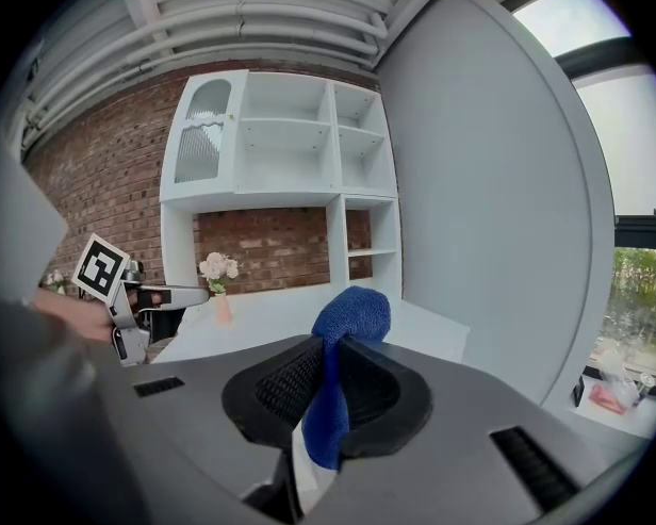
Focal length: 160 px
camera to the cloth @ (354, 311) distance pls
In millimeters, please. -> It's roughly 109 mm from the lens.
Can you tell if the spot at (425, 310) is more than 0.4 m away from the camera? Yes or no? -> Yes.
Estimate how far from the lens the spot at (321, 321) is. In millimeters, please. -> The spot at (321, 321) sits about 110 mm away.
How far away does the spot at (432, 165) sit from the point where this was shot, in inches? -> It's 28.0 in away.
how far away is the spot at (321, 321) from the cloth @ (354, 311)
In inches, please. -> approx 0.9 in
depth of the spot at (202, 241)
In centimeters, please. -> The camera is 74.1 cm from the spot at (202, 241).
